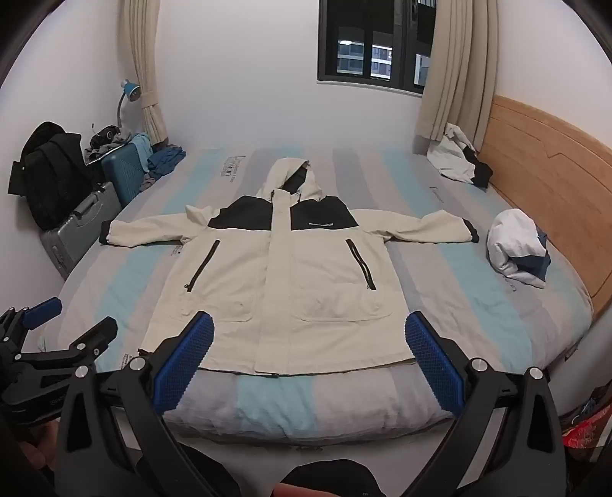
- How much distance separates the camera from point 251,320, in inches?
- Around 19 in.
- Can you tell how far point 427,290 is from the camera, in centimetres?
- The depth is 58 cm.
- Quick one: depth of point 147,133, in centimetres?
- That's 105 cm.
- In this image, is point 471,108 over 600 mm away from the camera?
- yes
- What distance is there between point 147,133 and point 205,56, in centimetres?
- Just about 58 cm.
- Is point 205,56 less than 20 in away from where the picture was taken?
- no
